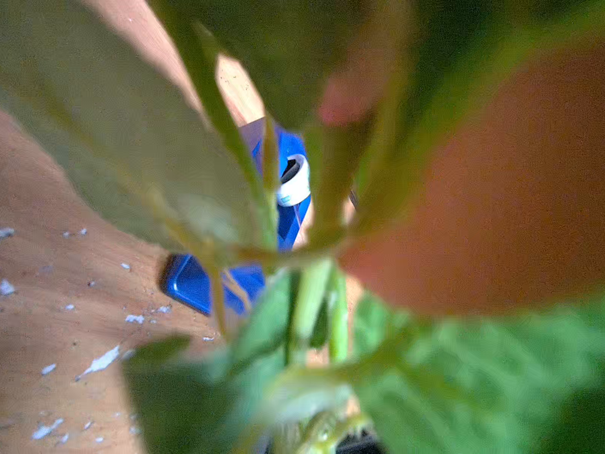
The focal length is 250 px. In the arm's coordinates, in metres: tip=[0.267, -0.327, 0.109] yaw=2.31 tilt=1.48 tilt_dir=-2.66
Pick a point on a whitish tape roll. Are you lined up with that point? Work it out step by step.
Whitish tape roll: at (296, 191)
Where the gripper would land if it went straight down: (129, 404)
Error right in the image ≈ -0.002 m
Error up in the image ≈ 0.122 m
Image right, in the arm's axes = (cos(yaw), sin(yaw)) = (cos(2.31), sin(2.31)) = (-0.674, 0.739)
Image up, in the arm's axes = (-sin(yaw), cos(yaw)) = (-0.739, -0.674)
Move = error right × image right + error up × image up = -0.002 × (-0.674, 0.739) + 0.122 × (-0.739, -0.674) = (-0.089, -0.084) m
Target = tip + move = (0.267, -0.327) + (-0.089, -0.084) = (0.178, -0.411) m
Distance to move = √((-0.089)² + (-0.084)²) = 0.122 m
Lined up (within 0.02 m)? 0.122 ≥ 0.02, so no
